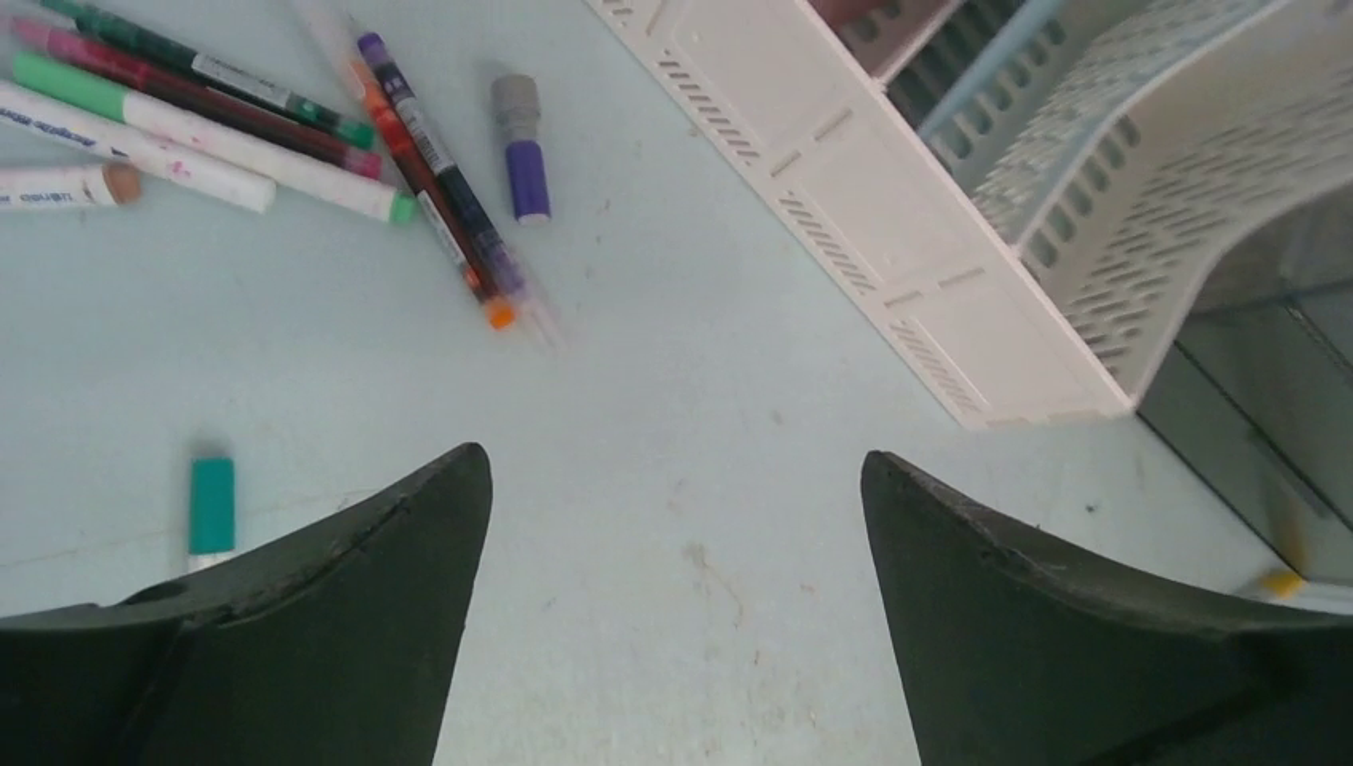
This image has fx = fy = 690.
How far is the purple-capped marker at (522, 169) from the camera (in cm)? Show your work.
Physical size: about 5.9 cm
Endpoints: (513, 75), (528, 224)
Size in pixels = sqrt((528 - 513)^2 + (224 - 75)^2) = 150 px
Distance from the camera = focal length * physical size / size in pixels = 690 * 5.9 / 150 = 27.1 cm
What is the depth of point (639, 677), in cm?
27.3
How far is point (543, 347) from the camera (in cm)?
27.5
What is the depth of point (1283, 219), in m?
0.286
